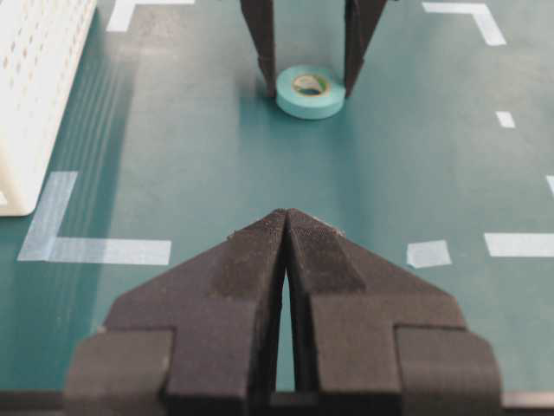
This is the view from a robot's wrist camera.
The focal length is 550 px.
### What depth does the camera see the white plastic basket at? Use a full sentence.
The white plastic basket is at a depth of 34.0 centimetres.

